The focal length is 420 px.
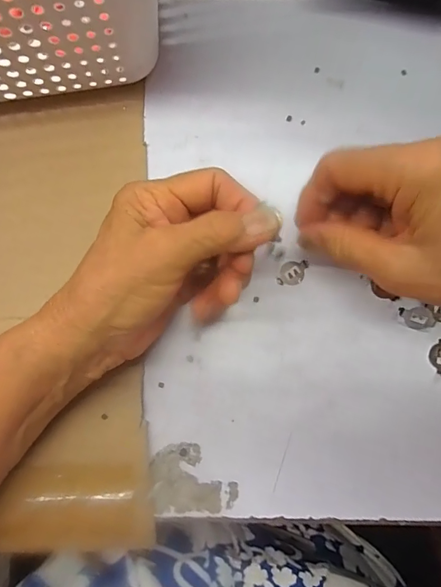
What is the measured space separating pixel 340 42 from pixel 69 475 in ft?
1.168

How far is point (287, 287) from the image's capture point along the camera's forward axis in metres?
0.285

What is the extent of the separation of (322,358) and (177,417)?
0.332 ft

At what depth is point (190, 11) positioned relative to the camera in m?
0.312

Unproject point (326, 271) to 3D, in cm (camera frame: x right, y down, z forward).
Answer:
(7.1, -1.6, 29.2)

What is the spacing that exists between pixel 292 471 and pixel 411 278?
14.2 centimetres

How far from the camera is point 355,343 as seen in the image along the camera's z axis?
28.5 centimetres

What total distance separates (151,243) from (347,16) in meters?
0.258

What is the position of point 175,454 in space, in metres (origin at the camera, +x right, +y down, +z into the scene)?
(-0.030, 0.101, 0.269)

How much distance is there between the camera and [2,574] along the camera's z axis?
361mm

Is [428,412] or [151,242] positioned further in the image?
[428,412]

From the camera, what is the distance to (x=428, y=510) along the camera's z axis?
276 mm

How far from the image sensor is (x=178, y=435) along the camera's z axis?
0.889 ft

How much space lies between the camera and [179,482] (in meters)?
0.267

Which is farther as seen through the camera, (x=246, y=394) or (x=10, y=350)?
(x=246, y=394)

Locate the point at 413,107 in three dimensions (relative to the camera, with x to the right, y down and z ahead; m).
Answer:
(0.139, -0.136, 0.310)

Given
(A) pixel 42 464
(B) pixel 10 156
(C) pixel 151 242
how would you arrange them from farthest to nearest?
(B) pixel 10 156, (A) pixel 42 464, (C) pixel 151 242

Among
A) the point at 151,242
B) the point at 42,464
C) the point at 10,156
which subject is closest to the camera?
the point at 151,242

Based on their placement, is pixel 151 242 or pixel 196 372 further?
pixel 196 372

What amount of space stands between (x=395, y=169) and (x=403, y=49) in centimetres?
18.3

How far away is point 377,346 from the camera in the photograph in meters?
0.286

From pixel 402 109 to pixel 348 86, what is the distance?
0.138ft

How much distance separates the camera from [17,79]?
261mm
